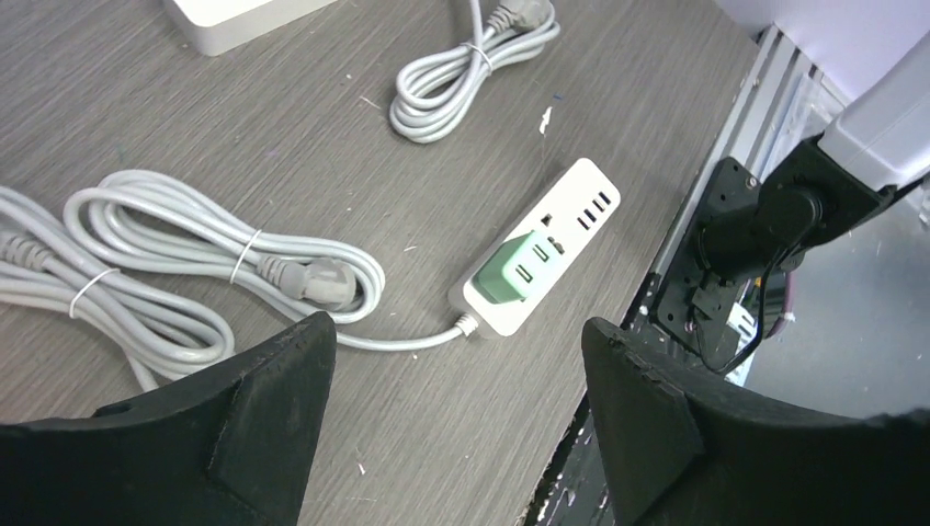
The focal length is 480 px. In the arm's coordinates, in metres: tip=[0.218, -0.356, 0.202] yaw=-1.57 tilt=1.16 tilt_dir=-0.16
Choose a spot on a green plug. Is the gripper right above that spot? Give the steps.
Green plug: at (518, 269)
Spot straight below the gripper: (365, 360)
Offset right in the picture ≈ 0.075 m
Offset up in the picture ≈ 0.051 m
Picture right, in the arm's axes = (cos(yaw), sin(yaw)) = (cos(-1.57), sin(-1.57)) = (0.001, -1.000)
Picture up, in the arm's axes = (-sin(yaw), cos(yaw)) = (1.000, 0.001)
Move = offset right × picture right + offset up × picture up = 0.075 × (0.001, -1.000) + 0.051 × (1.000, 0.001) = (0.051, -0.075) m
Goal = tip + move = (0.218, -0.356) + (0.051, -0.075) = (0.269, -0.431) m
Length of the move = √(0.051² + (-0.075)²) = 0.091 m
Lined up (within 0.02 m)? 0.091 ≥ 0.02, so no
